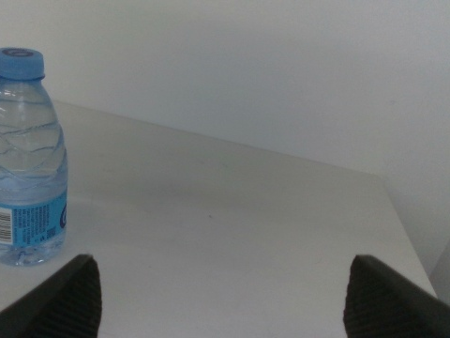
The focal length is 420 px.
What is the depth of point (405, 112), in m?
0.607
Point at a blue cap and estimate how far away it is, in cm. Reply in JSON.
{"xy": [18, 61], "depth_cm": 28.3}
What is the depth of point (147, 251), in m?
0.390
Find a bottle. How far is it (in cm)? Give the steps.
Pixel: (20, 145)
Edge pixels: (21, 49), (21, 265)
Span in pixels = 265 - 49 = 216 px
Actual span ~ 16.6 cm
Depth = focal length * actual span / span in pixels = 420 * 16.6 / 216 = 32.3 cm
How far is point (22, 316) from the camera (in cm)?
8.2
